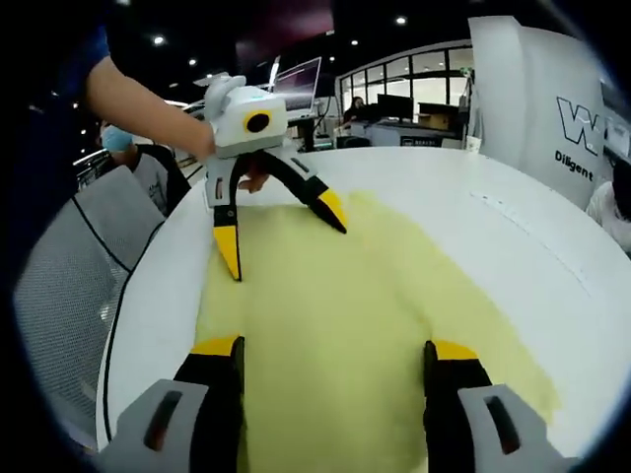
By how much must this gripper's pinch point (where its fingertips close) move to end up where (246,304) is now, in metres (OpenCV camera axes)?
(-0.072, -0.010, 0.021)

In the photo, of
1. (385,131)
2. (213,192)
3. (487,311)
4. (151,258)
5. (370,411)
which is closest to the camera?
(370,411)

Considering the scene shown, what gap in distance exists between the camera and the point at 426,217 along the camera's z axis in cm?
24.7

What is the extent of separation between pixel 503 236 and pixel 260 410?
12.39 inches

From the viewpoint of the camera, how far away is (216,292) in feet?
0.524

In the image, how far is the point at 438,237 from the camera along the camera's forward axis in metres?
0.208

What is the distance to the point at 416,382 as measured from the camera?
0.093m

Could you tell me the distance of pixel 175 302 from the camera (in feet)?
0.502

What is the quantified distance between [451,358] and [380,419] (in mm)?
48

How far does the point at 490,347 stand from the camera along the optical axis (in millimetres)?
97

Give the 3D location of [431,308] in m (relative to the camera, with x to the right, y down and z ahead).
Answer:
(0.078, 0.046, 0.135)

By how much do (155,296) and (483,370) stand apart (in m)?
0.266

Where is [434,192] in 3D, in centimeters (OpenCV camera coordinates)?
(19.0, -9.4, 31.9)

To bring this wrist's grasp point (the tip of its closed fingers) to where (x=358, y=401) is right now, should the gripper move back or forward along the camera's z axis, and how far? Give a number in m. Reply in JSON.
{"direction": "back", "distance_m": 0.039}

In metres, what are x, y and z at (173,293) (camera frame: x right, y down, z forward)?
(-0.149, 0.046, 0.161)

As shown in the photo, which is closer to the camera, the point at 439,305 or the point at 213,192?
the point at 439,305

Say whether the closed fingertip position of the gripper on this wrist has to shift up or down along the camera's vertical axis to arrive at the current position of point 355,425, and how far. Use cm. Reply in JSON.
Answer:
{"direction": "down", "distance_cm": 3.4}

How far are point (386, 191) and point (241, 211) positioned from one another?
0.231 m

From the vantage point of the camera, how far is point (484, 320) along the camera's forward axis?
11.6 centimetres

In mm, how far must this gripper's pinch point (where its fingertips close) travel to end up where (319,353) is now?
21

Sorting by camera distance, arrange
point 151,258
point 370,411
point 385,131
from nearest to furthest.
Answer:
1. point 370,411
2. point 151,258
3. point 385,131

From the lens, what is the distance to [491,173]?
468 millimetres

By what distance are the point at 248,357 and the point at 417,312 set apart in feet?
0.387

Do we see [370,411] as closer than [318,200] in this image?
Yes

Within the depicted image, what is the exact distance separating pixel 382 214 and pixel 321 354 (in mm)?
189

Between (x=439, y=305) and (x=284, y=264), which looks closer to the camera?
(x=439, y=305)

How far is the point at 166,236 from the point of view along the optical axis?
0.851ft
